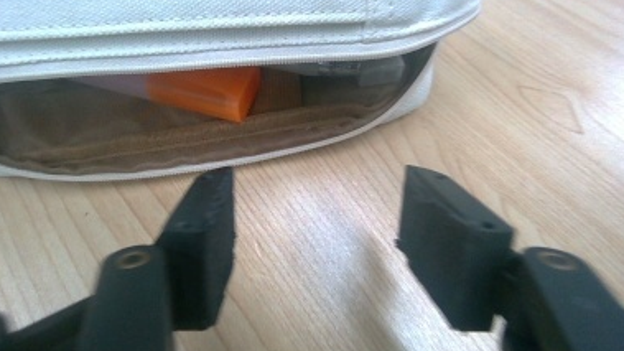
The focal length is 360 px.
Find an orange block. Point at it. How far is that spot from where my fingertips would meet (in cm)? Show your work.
Where the fingertips would meet: at (315, 193), depth ≈ 11.2 cm
Orange block: at (204, 91), depth ≈ 13.9 cm
Ahead = object depth − fingertip depth = 13.9 − 11.2 = 2.7 cm
Right of the fingertips ≈ -4.1 cm
Down from the fingertips ≈ -3.8 cm
Distance = √(ahead² + right² + down²) = √(2.7² + (-4.1)² + (-3.8)²) = 6.2 cm
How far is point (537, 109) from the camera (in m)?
0.154
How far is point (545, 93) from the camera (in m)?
0.157
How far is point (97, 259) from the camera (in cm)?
13.3
